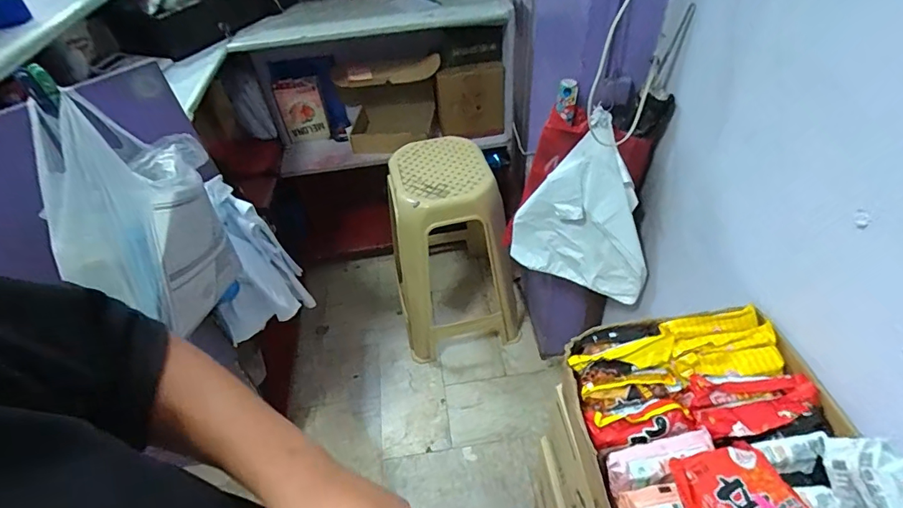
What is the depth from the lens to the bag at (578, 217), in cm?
99.0
